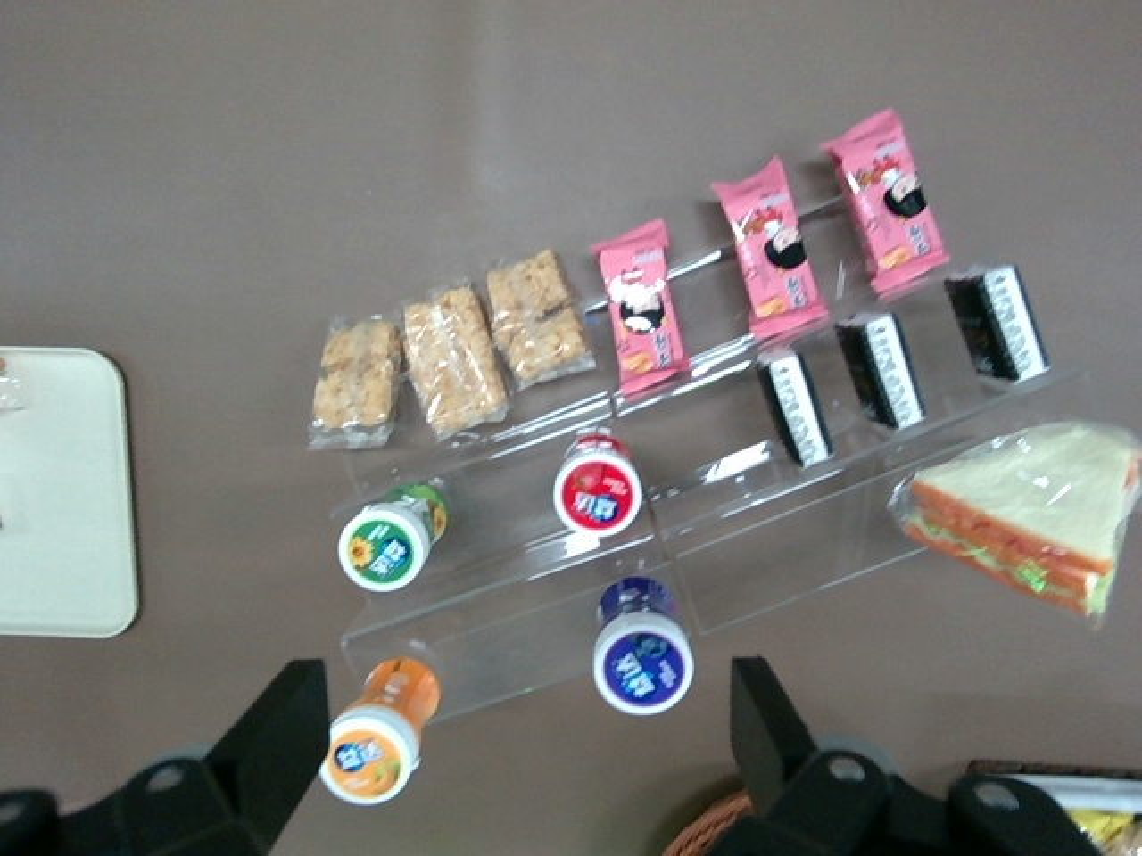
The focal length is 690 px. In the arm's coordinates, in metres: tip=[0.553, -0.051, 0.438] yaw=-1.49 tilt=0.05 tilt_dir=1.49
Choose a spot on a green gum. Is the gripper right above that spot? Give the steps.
Green gum: at (389, 539)
Spot straight below the gripper: (589, 460)
Error right in the picture ≈ -0.129 m
Error up in the picture ≈ -0.050 m
Picture right, in the arm's axes = (cos(yaw), sin(yaw)) = (cos(-1.49), sin(-1.49)) = (0.081, -0.997)
Picture up, in the arm's axes = (-sin(yaw), cos(yaw)) = (0.997, 0.081)
Move = error right · picture right + error up · picture up = -0.129 · (0.081, -0.997) + (-0.050) · (0.997, 0.081) = (-0.060, 0.125) m
Goal = tip + move = (0.553, -0.051) + (-0.060, 0.125) = (0.493, 0.074) m
Length of the move = √((-0.060)² + 0.125²) = 0.139 m
Lined up (within 0.02 m)? 0.139 ≥ 0.02, so no
